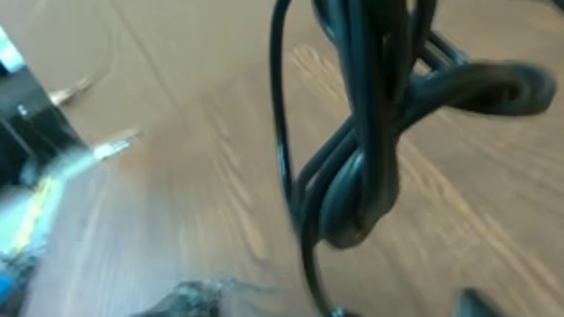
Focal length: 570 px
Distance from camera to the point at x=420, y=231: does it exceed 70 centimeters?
No

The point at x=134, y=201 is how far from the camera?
Depth: 28.4 inches.

